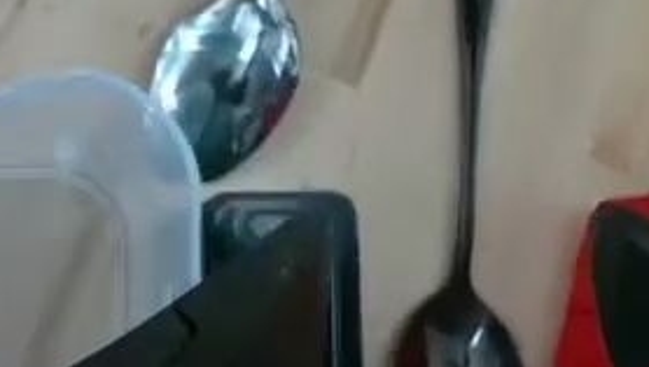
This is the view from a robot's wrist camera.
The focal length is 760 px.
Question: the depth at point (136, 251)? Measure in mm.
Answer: Approx. 218 mm.

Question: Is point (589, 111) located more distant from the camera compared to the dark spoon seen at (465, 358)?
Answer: Yes.

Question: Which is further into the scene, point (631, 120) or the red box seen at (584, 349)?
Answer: Point (631, 120).

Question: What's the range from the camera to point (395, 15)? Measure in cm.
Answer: Approx. 24.6 cm.

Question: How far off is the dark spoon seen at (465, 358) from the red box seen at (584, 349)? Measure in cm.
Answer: Approx. 4.2 cm.

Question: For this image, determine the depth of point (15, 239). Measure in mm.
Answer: Approx. 210 mm.

